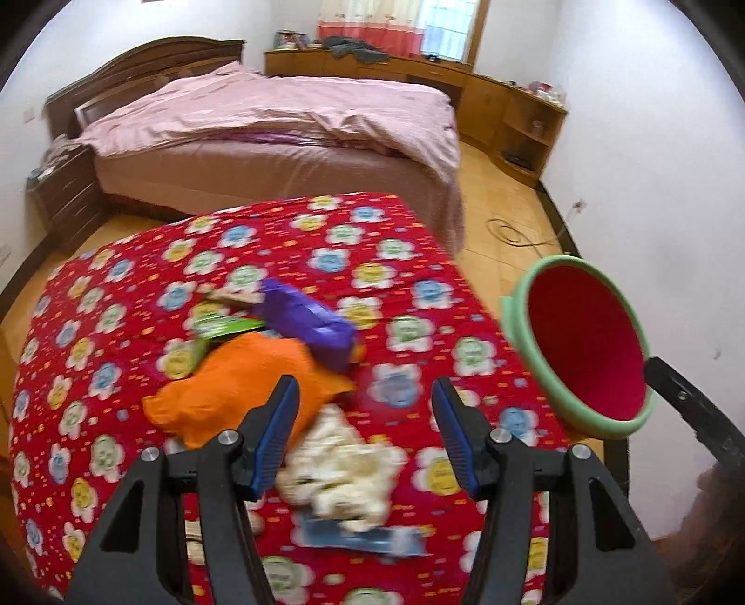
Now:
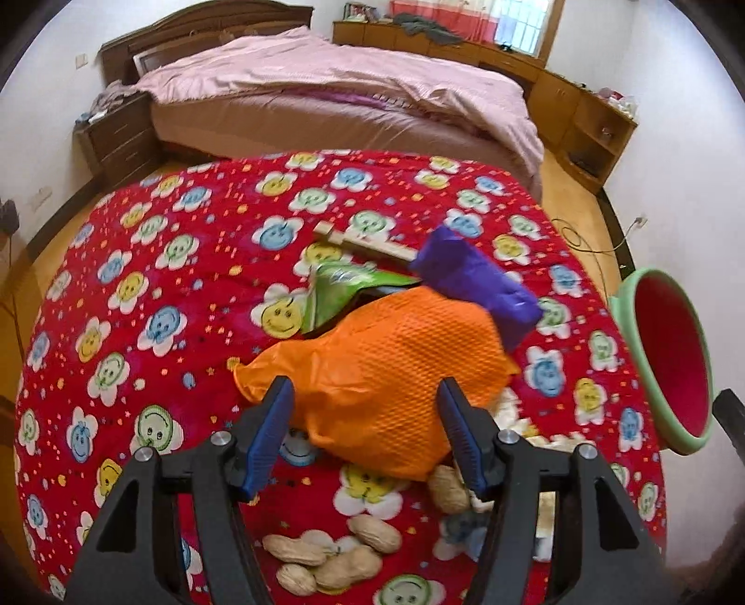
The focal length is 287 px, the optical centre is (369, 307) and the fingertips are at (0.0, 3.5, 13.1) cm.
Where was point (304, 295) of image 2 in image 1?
[192, 345]
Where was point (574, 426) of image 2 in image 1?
[430, 433]
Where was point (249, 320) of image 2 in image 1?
[156, 368]
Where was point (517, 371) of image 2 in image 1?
[349, 388]
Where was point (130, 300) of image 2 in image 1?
[82, 360]
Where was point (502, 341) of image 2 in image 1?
[316, 366]
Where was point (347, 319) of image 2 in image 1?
[205, 361]
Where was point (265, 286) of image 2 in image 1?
[167, 341]
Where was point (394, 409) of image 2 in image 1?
[229, 422]
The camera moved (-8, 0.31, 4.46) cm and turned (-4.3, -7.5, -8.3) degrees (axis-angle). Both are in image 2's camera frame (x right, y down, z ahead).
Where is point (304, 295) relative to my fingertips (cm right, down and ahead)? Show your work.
In image 1: (192, 345)
Lens distortion: too large to triangulate
Depth by eye ≈ 17.7 cm
Right of the camera = (x − centre x) × depth / focal length = (304 − 369) × 17.7 / 287 = -4.0 cm
Down from the camera = (y − centre y) × depth / focal length = (295 − 307) × 17.7 / 287 = -0.7 cm
From the fingertips = (right, down, depth) − fingertips = (-4.0, -0.7, 17.7) − (0.0, 3.5, 13.1) = (-4.0, -4.2, 4.6) cm
Would closing now pinch that exact spot? no
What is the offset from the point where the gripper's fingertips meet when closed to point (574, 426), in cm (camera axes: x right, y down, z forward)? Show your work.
In image 1: (430, 433)
Lens distortion: too large to triangulate
Depth by eye ≈ 14.2 cm
Right of the camera ≈ 13.7 cm
Down from the camera ≈ 7.9 cm
From the fingertips = (right, down, depth) − fingertips = (13.7, 7.9, 14.2) − (0.0, 3.5, 13.1) = (13.7, 4.4, 1.1) cm
Would closing now pinch that exact spot? no
